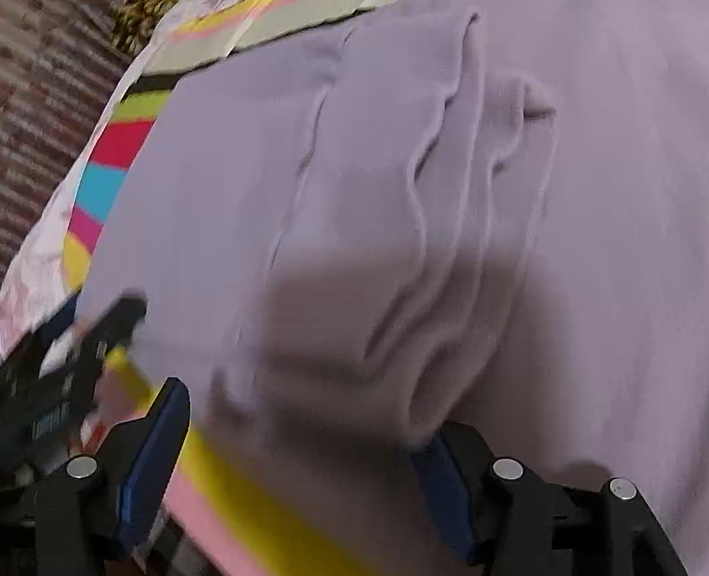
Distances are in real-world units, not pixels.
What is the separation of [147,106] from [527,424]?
513 millimetres

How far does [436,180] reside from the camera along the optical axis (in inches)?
4.79

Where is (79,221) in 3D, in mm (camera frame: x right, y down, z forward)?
(-334, -84, 431)

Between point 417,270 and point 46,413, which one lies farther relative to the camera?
point 46,413

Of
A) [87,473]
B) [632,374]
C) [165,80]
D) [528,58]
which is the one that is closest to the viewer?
[87,473]

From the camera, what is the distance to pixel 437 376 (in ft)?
0.339

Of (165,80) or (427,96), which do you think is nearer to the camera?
(427,96)

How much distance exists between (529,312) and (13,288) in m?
1.145

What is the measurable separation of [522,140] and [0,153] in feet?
7.353

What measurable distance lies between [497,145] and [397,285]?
6.0 cm

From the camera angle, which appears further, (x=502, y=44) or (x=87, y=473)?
(x=502, y=44)

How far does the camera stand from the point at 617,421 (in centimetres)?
9.8

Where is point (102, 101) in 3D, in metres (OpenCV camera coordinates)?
(-1.307, -1.010, 1.772)

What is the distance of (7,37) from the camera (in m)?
1.262

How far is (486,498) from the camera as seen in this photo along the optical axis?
2.82 inches

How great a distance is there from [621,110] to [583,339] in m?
0.088

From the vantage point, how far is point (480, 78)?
4.98 inches

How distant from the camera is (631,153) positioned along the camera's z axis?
0.118 m

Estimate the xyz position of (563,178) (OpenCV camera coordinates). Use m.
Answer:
(0.070, -0.035, 0.123)

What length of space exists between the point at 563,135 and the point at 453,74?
0.044 metres

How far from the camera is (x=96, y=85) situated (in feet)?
5.676

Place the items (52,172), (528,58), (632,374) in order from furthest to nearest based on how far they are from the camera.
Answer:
(52,172) > (528,58) > (632,374)

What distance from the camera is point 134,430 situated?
7.9 centimetres
